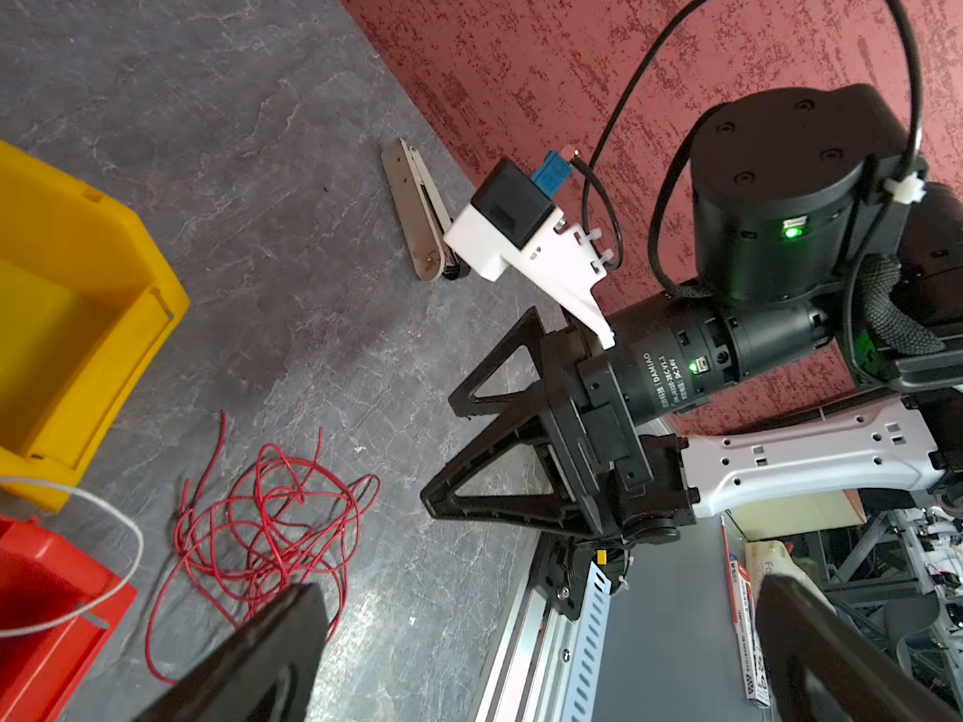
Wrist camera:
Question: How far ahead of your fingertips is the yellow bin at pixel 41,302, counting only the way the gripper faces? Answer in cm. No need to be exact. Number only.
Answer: 17

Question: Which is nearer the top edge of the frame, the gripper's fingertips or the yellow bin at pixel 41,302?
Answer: the yellow bin at pixel 41,302

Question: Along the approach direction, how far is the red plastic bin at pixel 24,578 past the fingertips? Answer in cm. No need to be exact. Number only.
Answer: 6

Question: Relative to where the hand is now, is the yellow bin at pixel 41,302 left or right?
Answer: left

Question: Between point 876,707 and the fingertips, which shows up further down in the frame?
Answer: point 876,707

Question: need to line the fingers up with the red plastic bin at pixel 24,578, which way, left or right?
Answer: left

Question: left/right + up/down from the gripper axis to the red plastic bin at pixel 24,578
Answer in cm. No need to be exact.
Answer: 20 to the left, 7 down

